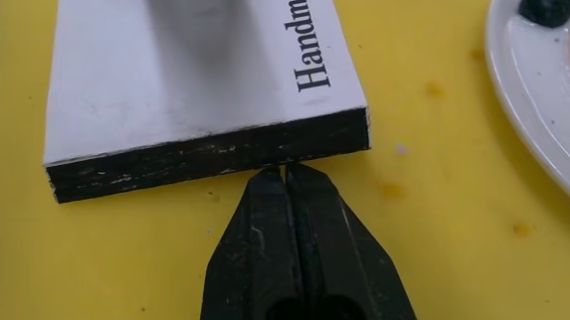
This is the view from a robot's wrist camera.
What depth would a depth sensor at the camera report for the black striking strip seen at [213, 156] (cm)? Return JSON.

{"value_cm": 10.0}

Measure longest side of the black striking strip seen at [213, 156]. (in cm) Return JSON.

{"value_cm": 8.3}

